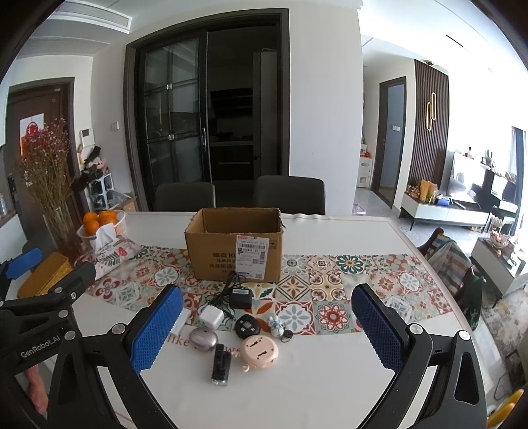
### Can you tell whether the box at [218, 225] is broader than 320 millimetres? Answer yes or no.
no

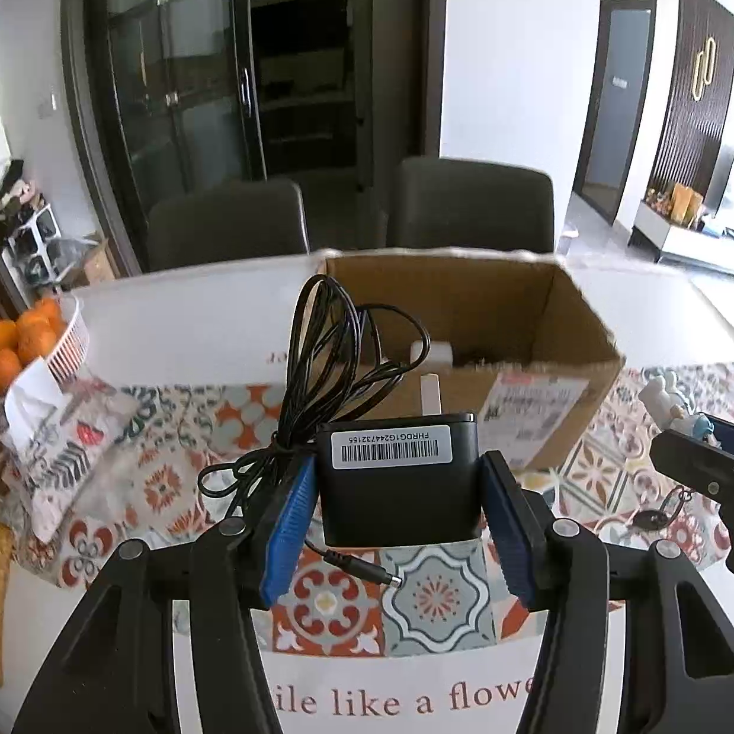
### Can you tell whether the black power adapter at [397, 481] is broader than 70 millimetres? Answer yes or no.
no

